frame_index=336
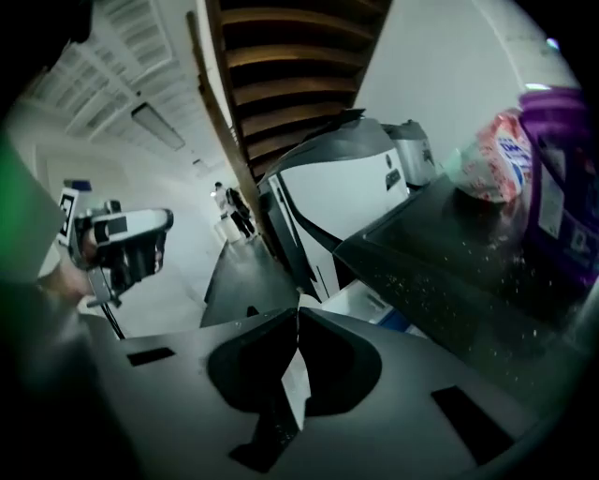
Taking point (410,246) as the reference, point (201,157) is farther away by 8 ft.
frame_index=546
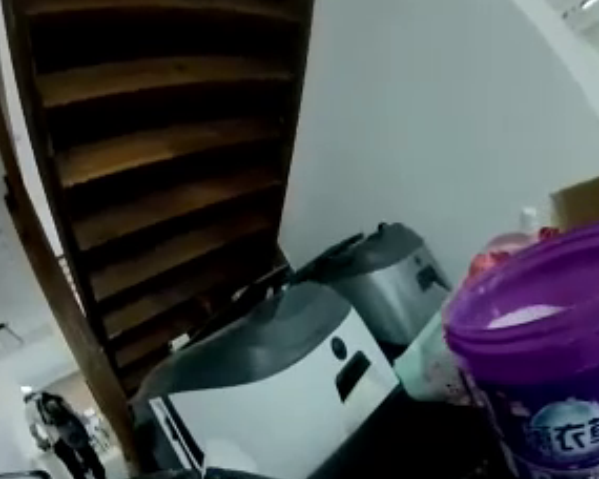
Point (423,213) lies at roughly 5 ft from the camera.
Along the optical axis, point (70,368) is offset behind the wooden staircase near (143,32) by 8 ft.
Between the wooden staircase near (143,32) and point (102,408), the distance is 6 ft.
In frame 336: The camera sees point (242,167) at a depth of 4 ft.
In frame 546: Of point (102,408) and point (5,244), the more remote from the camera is point (5,244).
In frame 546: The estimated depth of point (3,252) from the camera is 6 ft.
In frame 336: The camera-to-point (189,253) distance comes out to 6 ft.
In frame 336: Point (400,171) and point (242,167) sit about 4 ft from each other.
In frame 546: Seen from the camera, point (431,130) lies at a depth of 4 ft.
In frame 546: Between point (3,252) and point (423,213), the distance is 10 ft.
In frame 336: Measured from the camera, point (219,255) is 10 ft away.
